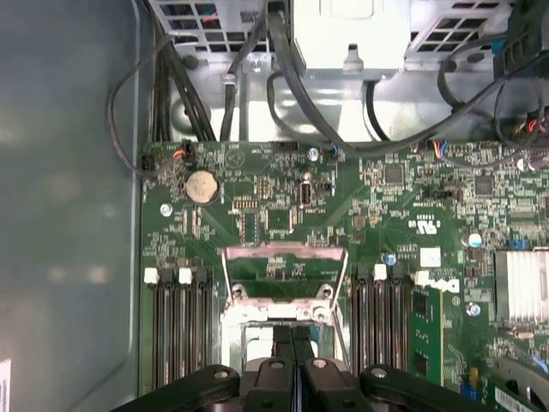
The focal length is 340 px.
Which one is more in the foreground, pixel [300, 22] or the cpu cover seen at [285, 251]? Closer: pixel [300, 22]
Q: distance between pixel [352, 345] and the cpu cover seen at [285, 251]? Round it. Around 7 cm.
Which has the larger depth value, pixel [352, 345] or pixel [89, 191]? My answer is pixel [352, 345].
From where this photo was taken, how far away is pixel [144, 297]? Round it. 21 cm.
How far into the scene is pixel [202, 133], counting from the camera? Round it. Depth: 23 cm.
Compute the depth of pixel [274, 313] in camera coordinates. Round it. It's roughly 21 cm from the lens.
